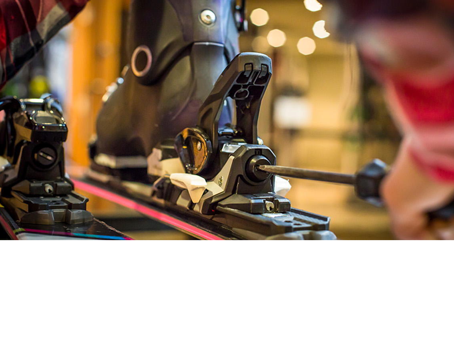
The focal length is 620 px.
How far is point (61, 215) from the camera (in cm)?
67.2
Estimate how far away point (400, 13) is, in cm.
58.5
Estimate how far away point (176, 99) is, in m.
0.781
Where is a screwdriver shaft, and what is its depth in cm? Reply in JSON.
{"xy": [309, 174], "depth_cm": 57.5}
